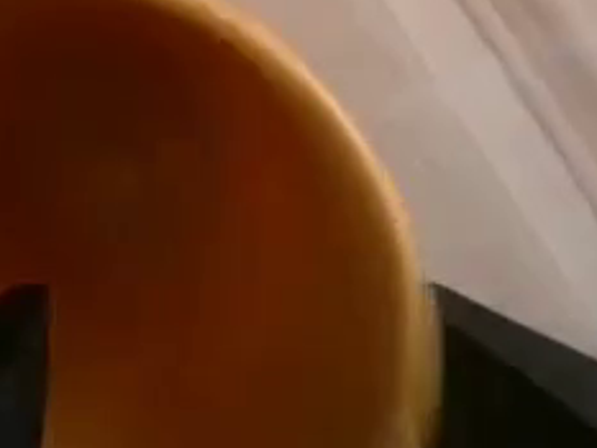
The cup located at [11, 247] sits 15.6 cm from the camera.
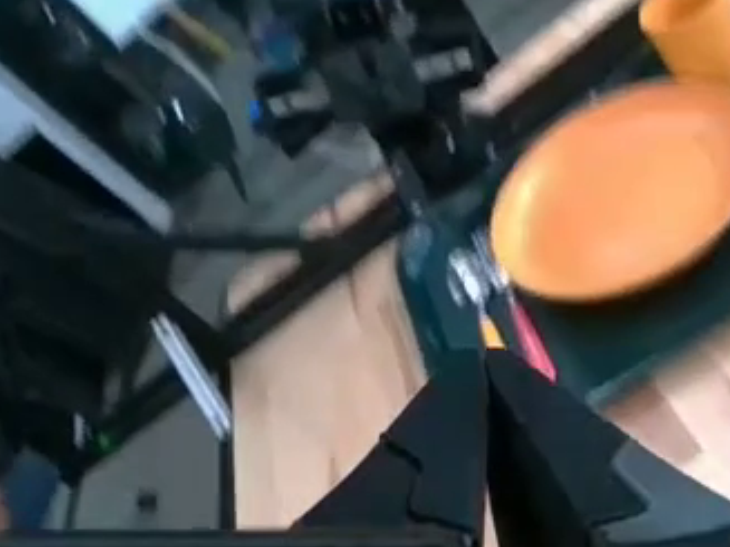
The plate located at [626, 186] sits 64.2 cm from the camera.
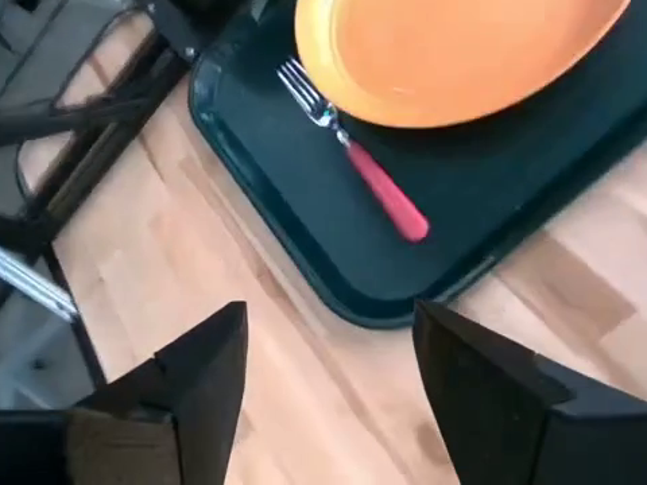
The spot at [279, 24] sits 42.5 cm from the camera.
